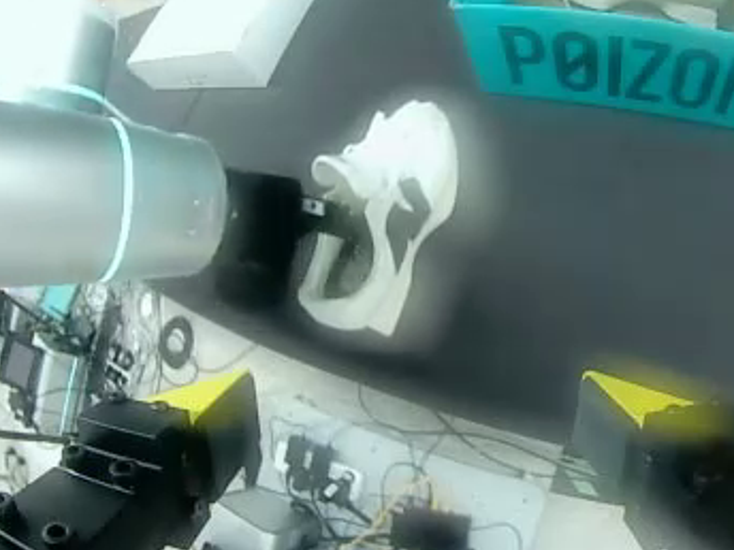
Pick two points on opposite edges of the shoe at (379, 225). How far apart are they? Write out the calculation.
Real size ≈ 24.7 cm
Endpoints: (369, 327), (391, 115)
Size in the image = √((391 - 369)² + (327 - 115)²) = 213 px
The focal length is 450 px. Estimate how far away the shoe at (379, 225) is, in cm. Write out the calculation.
Distance from the camera = focal length × real size / size in the image = 450 × 24.7 / 213 = 52.2 cm
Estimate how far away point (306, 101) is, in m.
0.68
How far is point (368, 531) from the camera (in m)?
0.97
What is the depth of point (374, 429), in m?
1.11
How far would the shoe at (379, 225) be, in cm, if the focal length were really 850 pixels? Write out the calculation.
Distance from the camera = focal length × real size / size in the image = 850 × 24.7 / 213 = 98.6 cm
